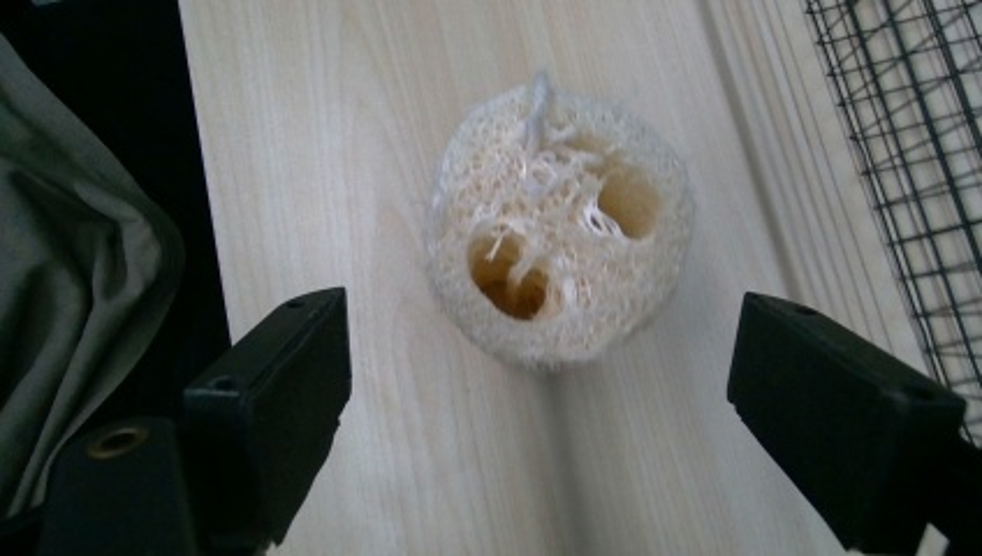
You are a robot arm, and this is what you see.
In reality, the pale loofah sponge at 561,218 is 5.7 cm wide.
